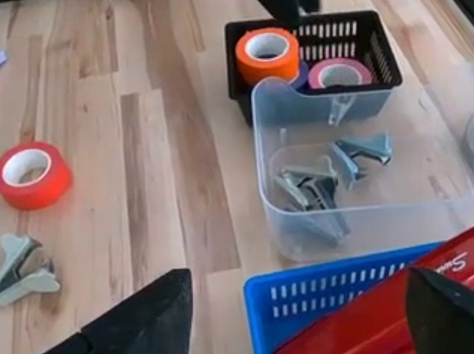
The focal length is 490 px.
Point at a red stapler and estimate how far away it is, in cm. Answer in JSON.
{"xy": [352, 347], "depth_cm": 27.4}
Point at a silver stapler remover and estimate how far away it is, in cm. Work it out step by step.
Location: (27, 271)
Edges: (9, 235), (25, 294)
Span in pixels = sqrt((25 - 9)^2 + (294 - 235)^2) = 61 px
True span ≈ 5.0 cm
Depth = focal length * true span / span in pixels = 490 * 5.0 / 61 = 40.2 cm
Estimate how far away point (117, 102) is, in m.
0.512
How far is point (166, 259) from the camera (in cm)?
40.2
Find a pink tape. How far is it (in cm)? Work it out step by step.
Location: (338, 70)
Edges: (308, 75), (369, 69)
Span in pixels = sqrt((369 - 308)^2 + (75 - 69)^2) = 61 px
True span ≈ 6.1 cm
Depth = focal length * true span / span in pixels = 490 * 6.1 / 61 = 49.0 cm
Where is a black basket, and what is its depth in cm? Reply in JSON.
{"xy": [338, 33], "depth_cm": 50.5}
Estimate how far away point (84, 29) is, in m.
0.588
